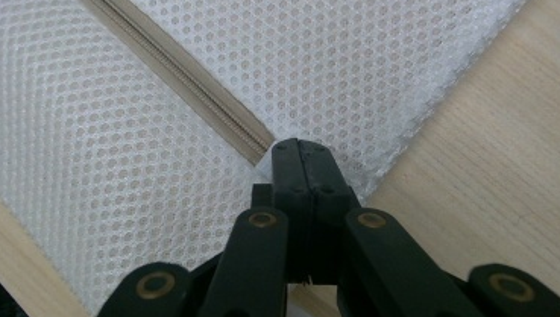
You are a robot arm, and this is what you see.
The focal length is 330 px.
Tell me how far into the scene the spot at pixel (x=81, y=223) sits, measured from the camera. -> 4.0 inches, roughly.
Which is more close to camera, the spot at pixel (x=340, y=220) or the zipper at (x=169, y=65)? -> The spot at pixel (x=340, y=220) is closest.
need distance the zipper at (x=169, y=65) to the spot at pixel (x=456, y=49) -> 3.7 inches
What depth does the camera see the spot at pixel (x=443, y=211) at? -> Depth: 4.2 inches.
Which is the more faraway one, the spot at pixel (x=94, y=204) or the spot at pixel (x=437, y=285)? -> The spot at pixel (x=94, y=204) is deeper.
